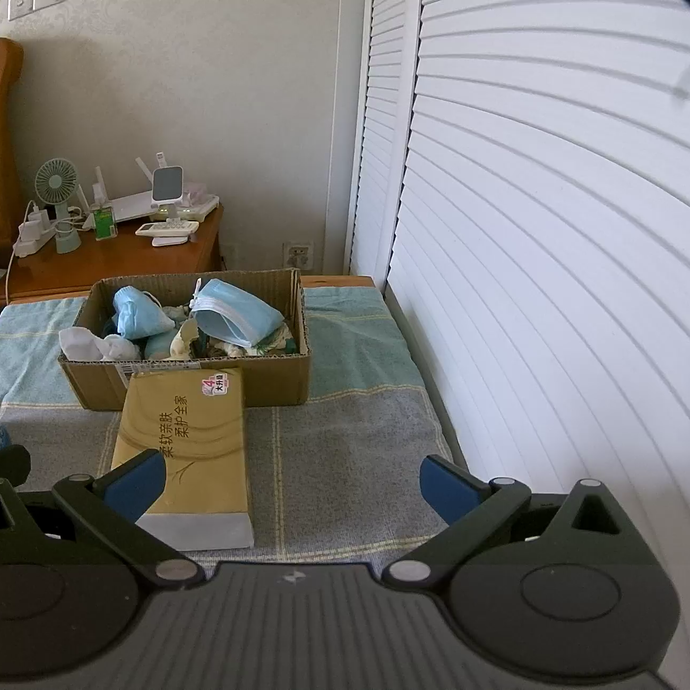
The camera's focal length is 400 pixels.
Input: To slide the blue face mask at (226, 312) toward the centre of the photo, which side of it should you push on, left or right?
Output: Left.
Input: Rotating the image by a half turn, which half holds the blue face mask, left or right?
Output: Right.
